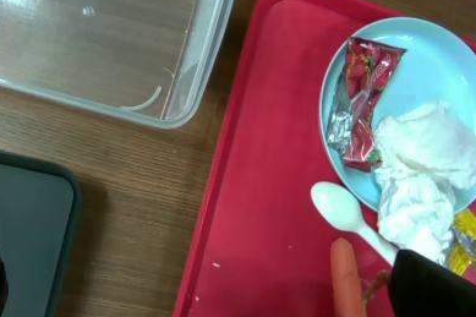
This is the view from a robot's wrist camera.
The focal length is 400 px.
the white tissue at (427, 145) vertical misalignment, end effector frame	Down 8.1 cm.
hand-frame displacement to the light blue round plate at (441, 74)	Right 23.1 cm, then down 4.7 cm, then forward 29.5 cm.
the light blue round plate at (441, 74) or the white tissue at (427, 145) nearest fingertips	The white tissue.
